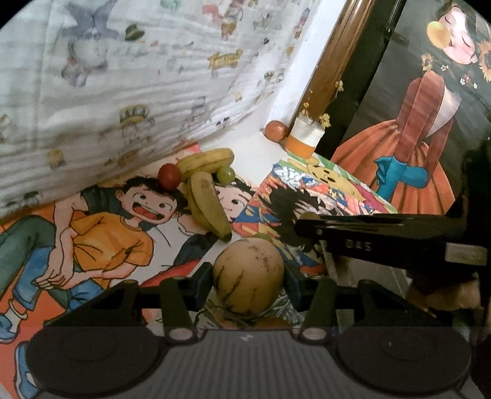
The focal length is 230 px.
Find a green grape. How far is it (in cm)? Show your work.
Pixel: (226, 174)
Edge pixels: (218, 182), (232, 168)
Size in pixels = √((232 - 218)² + (182 - 168)²) = 20 px
Actual size ≈ 2.7 cm
Distance from the camera = focal length × actual size / size in pixels = 230 × 2.7 / 20 = 31.1 cm
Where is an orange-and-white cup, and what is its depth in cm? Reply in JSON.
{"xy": [305, 138], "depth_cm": 54.5}
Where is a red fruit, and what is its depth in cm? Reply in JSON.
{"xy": [169, 175], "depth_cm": 24.4}
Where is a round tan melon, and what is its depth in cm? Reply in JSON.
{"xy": [248, 274], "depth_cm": 12.9}
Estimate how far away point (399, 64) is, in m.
0.58
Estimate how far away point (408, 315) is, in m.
0.06
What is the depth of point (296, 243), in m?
0.27
